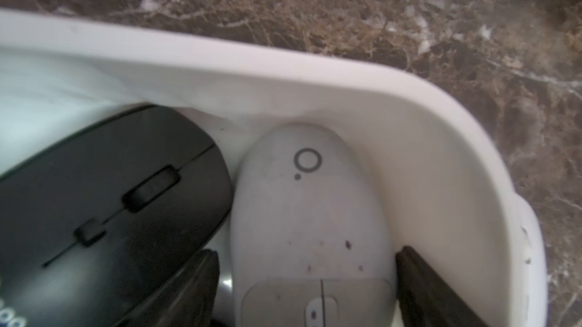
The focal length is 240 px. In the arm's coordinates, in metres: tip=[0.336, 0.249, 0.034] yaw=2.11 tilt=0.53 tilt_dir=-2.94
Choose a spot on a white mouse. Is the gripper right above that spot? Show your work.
White mouse: pixel (308, 208)
Where the gripper would land: (304, 262)
Error right in the picture ≈ -0.003 m
Error up in the picture ≈ 0.025 m
Picture right, in the arm's axes = (cos(yaw), sin(yaw)) = (cos(2.11), sin(2.11)) = (-0.513, 0.858)
Picture up, in the arm's axes = (-sin(yaw), cos(yaw)) = (-0.858, -0.513)
Move = error right * picture right + error up * picture up = -0.003 * (-0.513, 0.858) + 0.025 * (-0.858, -0.513) = (-0.020, -0.015) m
Target = tip + move = (0.336, 0.249) + (-0.020, -0.015) = (0.316, 0.234) m
Distance to move = sqrt((-0.020)^2 + (-0.015)^2) = 0.025 m
Lined up (within 0.02 m)? 0.025 >= 0.02, so no
